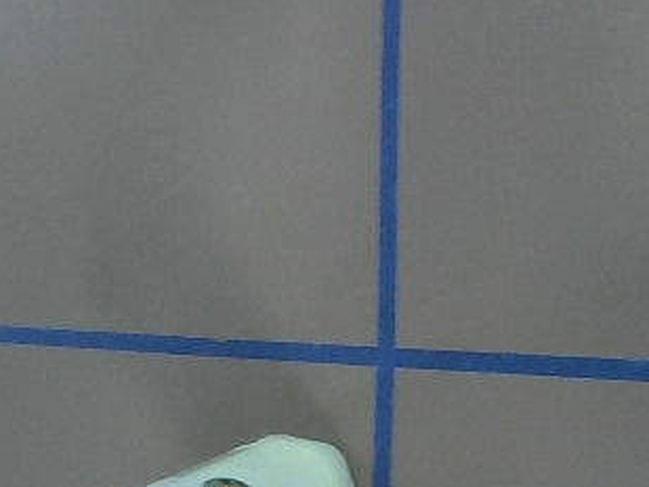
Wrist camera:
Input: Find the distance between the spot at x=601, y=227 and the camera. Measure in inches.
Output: 18.1 in
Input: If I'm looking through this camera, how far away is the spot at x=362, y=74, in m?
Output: 0.506 m
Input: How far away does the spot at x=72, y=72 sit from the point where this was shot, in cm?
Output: 57.4 cm
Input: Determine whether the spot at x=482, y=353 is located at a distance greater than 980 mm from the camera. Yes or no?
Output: no
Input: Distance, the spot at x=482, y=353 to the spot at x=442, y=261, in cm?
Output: 5.0 cm
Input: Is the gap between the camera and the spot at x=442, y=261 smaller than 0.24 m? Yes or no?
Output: no
